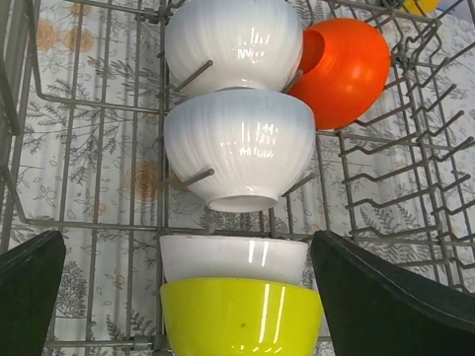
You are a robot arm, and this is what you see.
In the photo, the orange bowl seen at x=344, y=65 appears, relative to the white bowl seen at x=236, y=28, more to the right.
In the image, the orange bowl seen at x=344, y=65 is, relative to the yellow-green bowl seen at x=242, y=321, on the right.
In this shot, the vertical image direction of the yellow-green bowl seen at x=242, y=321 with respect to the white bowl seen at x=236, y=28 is down.
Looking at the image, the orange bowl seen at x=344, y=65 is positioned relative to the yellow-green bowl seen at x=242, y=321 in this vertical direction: up.
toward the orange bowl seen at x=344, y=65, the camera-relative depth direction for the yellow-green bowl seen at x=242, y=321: farther
